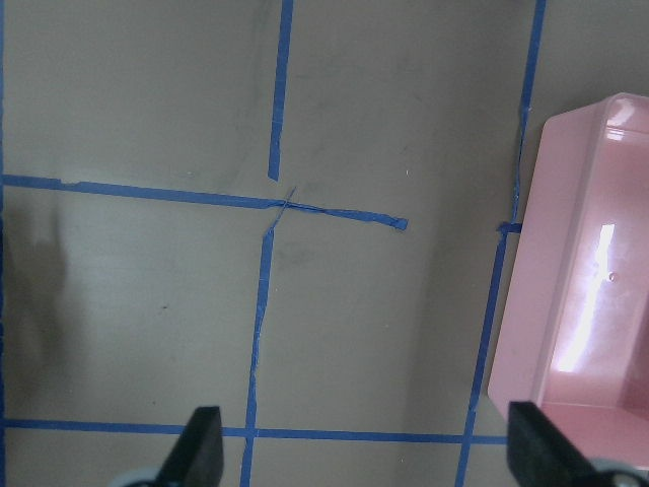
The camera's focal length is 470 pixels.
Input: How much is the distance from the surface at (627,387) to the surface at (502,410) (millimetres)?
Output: 172
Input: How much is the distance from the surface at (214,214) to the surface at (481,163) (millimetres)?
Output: 264
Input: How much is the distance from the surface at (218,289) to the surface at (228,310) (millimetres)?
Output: 24
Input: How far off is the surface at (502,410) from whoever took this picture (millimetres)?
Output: 466
